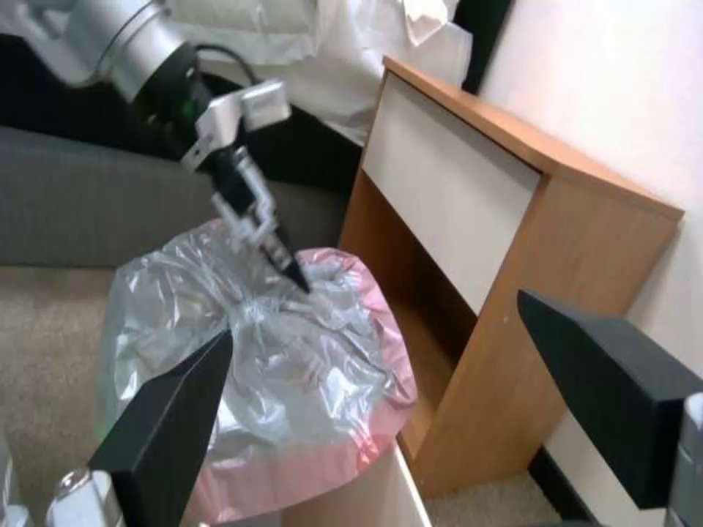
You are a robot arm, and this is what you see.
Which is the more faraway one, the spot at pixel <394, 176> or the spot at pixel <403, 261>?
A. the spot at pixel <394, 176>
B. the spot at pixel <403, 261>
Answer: B
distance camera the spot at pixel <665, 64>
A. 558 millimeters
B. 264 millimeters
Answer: A
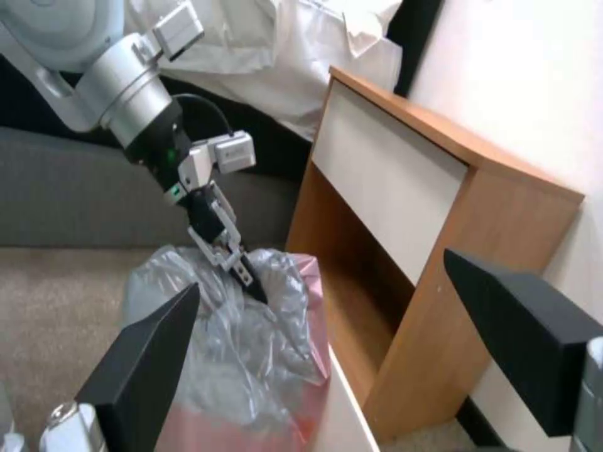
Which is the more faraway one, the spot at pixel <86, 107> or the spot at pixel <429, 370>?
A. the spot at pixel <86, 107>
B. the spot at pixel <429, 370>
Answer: B
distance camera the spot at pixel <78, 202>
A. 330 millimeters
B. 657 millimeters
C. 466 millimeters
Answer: B
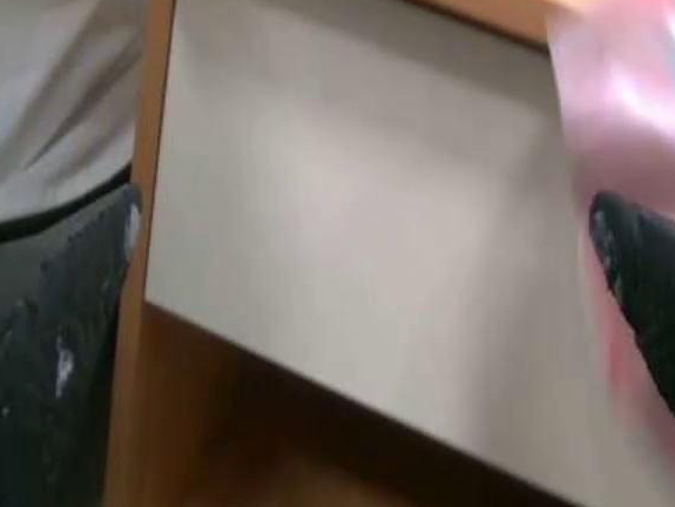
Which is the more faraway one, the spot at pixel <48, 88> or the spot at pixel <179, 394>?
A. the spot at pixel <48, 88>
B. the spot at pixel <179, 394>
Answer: B
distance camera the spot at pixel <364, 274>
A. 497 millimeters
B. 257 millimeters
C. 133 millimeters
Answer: B
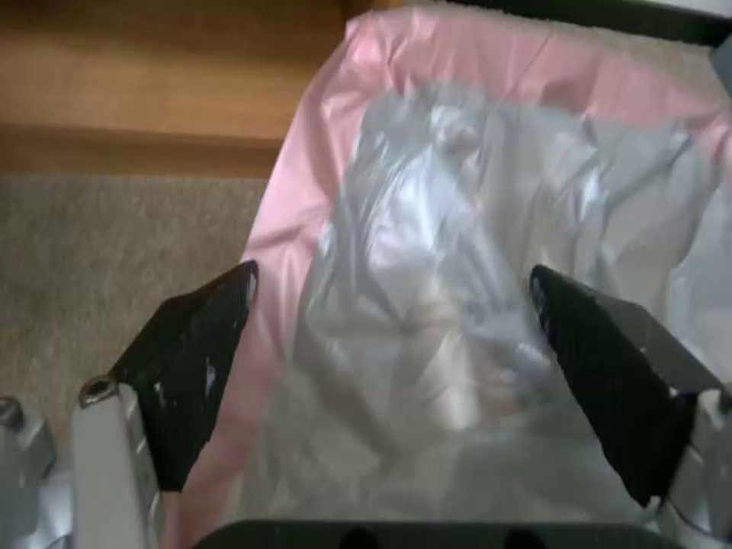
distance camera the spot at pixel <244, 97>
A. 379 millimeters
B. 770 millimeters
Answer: A
